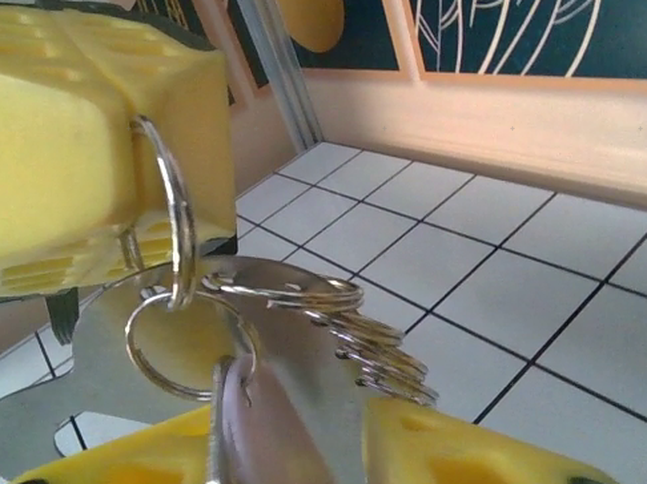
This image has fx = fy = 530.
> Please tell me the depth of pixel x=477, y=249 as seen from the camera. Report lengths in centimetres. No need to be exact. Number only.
52
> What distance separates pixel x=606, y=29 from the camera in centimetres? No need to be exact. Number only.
45
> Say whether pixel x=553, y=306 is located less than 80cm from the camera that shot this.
Yes.
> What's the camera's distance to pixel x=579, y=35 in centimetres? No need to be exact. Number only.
47
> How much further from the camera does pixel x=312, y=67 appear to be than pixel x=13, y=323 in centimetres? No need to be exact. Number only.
12
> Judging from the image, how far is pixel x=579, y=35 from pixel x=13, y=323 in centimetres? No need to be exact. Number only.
73
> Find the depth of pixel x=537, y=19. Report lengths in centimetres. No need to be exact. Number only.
49
